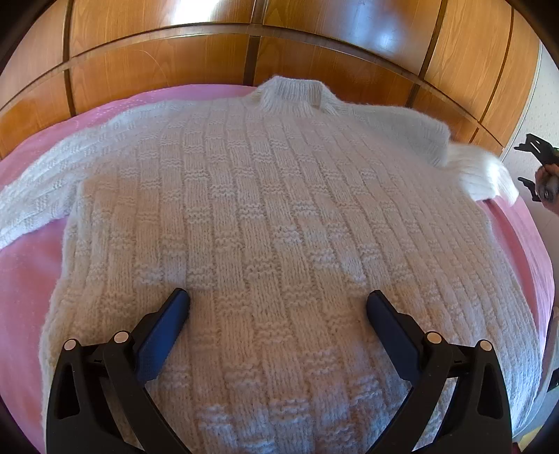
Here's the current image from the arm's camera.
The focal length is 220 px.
1. Point to a white knitted sweater.
(x=266, y=217)
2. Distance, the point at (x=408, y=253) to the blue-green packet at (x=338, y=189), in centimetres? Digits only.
not in view
3. what is distance between the point at (x=115, y=261) and the point at (x=393, y=330)
Measure in centimetres. Digits only.
14.7
